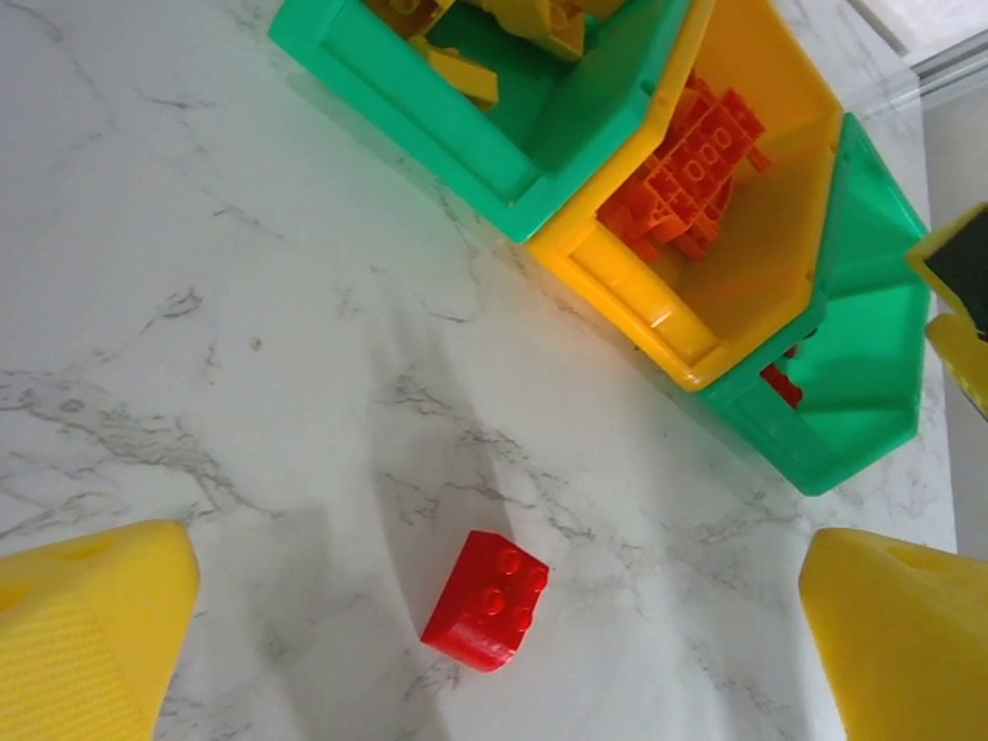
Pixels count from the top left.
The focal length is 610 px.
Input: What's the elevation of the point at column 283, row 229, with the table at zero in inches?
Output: roughly 0.0in
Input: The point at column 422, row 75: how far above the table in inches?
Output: roughly 1.7in
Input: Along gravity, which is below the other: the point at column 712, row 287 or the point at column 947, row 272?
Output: the point at column 712, row 287
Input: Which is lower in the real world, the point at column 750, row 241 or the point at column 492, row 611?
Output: the point at column 492, row 611
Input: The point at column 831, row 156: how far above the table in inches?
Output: roughly 3.1in
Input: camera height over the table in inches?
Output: roughly 8.6in
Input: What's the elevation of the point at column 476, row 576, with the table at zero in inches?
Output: roughly 0.7in
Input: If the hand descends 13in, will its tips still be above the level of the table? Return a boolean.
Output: false
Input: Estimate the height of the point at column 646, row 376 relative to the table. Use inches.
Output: roughly 0.0in
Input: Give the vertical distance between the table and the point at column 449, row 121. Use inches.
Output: roughly 1.6in
